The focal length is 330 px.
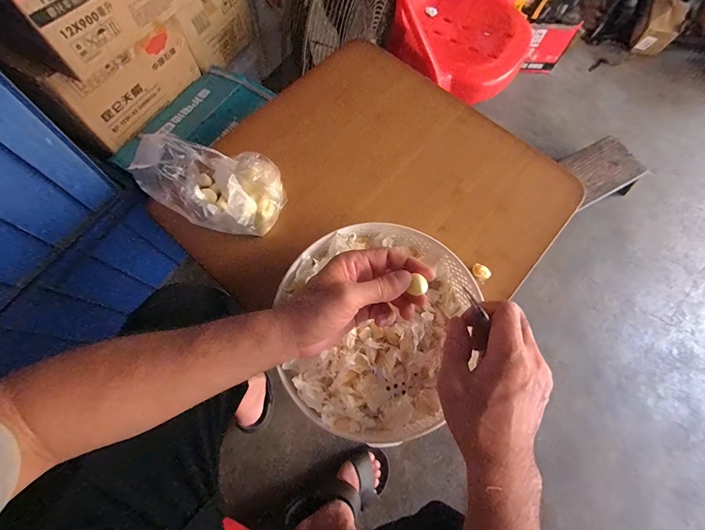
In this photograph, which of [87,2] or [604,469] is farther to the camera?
[604,469]

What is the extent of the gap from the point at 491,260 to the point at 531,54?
1.12 meters

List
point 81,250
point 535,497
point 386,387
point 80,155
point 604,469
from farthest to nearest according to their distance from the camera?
1. point 604,469
2. point 81,250
3. point 80,155
4. point 386,387
5. point 535,497

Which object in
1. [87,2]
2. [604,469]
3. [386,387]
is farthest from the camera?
[604,469]

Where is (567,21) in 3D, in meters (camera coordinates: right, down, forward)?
(0.702, -0.794, 1.072)

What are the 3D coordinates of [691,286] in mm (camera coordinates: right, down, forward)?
(974, 62, 943)

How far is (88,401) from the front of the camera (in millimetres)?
267

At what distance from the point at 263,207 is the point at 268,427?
1.903 ft

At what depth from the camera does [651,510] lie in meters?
0.75

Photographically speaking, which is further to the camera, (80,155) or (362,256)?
(80,155)

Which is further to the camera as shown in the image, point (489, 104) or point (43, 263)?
point (489, 104)

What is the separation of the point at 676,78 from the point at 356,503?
1.84m

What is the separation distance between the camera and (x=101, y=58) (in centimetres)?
50.1

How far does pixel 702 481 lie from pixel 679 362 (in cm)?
27.2

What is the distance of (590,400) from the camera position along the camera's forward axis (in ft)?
2.67

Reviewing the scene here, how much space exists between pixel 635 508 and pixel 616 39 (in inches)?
62.61

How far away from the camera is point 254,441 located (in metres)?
0.77

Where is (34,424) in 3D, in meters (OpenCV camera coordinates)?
(-0.248, 0.124, 0.255)

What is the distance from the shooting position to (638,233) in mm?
1006

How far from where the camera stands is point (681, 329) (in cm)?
89.8

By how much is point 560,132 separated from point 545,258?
524mm

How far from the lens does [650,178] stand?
1089mm

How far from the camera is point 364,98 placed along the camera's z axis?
546mm
